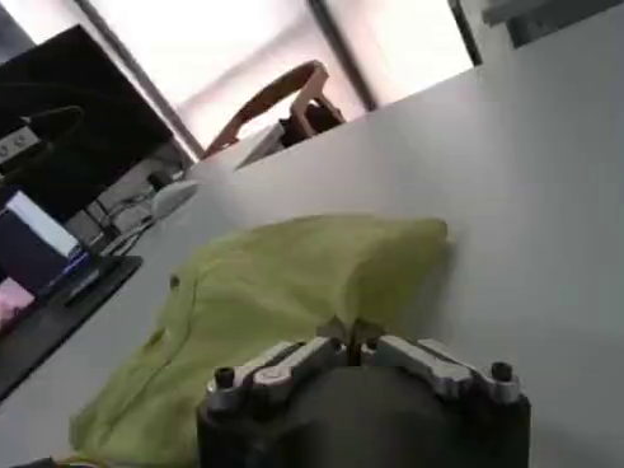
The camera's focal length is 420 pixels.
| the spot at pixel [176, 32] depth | 2.13 meters. |
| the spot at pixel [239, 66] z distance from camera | 2.10 meters. |
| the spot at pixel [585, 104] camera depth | 0.29 meters. |
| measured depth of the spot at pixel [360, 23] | 1.67 meters. |
